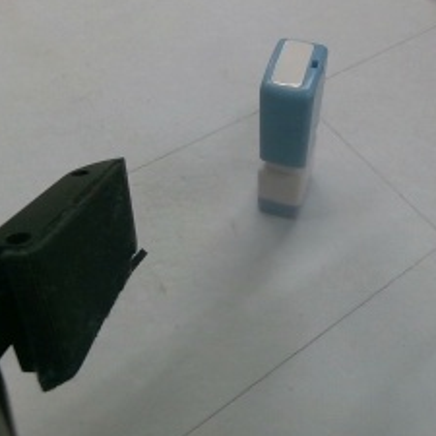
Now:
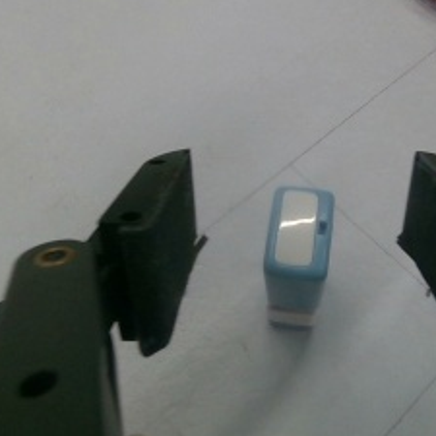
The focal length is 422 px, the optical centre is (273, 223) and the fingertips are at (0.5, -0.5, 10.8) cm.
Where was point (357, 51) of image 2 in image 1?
[369, 17]
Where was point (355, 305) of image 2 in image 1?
[340, 206]
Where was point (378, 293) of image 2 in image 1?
[366, 205]
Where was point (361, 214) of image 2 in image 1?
[354, 137]
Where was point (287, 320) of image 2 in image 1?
[275, 196]
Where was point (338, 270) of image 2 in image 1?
[327, 176]
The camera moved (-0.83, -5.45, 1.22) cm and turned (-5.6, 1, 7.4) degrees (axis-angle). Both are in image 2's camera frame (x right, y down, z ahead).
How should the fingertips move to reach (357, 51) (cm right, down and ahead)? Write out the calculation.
Match in image 1: (369, 17)
Lens distortion: small
Without the rotation = (369, 17) rotated by (5.6, -1, -7.4) degrees = (335, -47)
Parallax in y = -47 − 51 = -98 px
Pixels from centre = -47 − 223 = -270 px
Depth = (focal length × move down − pixels from centre × move ahead) ÷ parallax = (422 × (-5.45) − (-270) × 1.22) ÷ (-98) = (-2299.9 − (-329.4)) ÷ (-98) = -1970.5 ÷ (-98) = 20.1 cm
Right of the camera = (x − centre x) × depth ÷ focal length = (357 − 273) × 20.1 ÷ 422 = 4.0 cm
Down from the camera = (y − centre y) × depth ÷ focal length = (51 − 223) × 20.1 ÷ 422 = -8.2 cm
Offset = (right, down, depth) − fingertips = (4.0, -8.2, 20.1) − (0.5, -0.5, 10.8) = (3.5, -7.7, 9.3) cm
Between the fingers? no
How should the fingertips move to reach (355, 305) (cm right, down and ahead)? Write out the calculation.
Match in image 1: (340, 206)
Lens distortion: small
Without the rotation = (340, 206) rotated by (5.6, -1, -7.4) degrees = (328, 156)
Parallax in y = 156 − 305 = -149 px
Pixels from centre = 156 − 223 = -67 px
Depth = (focal length × move down − pixels from centre × move ahead) ÷ parallax = (422 × (-5.45) − (-67) × 1.22) ÷ (-149) = (-2299.9 − (-81.74)) ÷ (-149) = -2218.16 ÷ (-149) = 14.9 cm
Right of the camera = (x − centre x) × depth ÷ focal length = (355 − 273) × 14.9 ÷ 422 = 2.9 cm
Down from the camera = (y − centre y) × depth ÷ focal length = (305 − 223) × 14.9 ÷ 422 = 2.9 cm
Offset = (right, down, depth) − fingertips = (2.9, 2.9, 14.9) − (0.5, -0.5, 10.8) = (2.4, 3.4, 4.1) cm
Between the fingers? no
